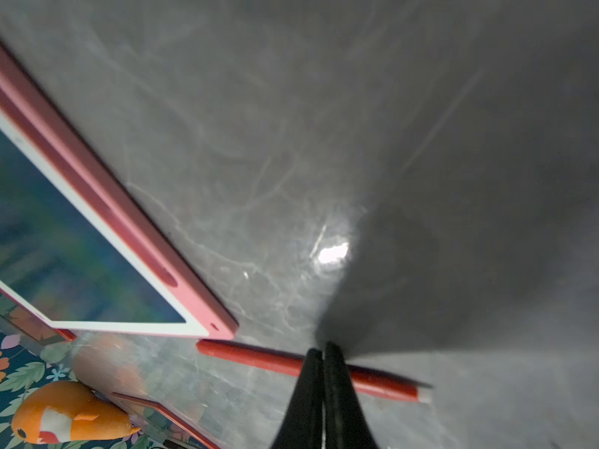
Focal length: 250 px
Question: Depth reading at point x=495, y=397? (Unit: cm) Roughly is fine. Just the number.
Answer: 8

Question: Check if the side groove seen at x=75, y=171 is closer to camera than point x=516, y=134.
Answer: No

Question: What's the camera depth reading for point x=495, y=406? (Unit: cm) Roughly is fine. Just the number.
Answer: 8

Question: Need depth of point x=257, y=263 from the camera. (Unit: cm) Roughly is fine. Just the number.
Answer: 8

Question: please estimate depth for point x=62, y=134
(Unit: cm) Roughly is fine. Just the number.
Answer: 8

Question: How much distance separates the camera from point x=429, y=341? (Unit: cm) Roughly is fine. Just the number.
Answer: 7

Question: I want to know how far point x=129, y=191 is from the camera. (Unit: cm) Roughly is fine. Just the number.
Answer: 9

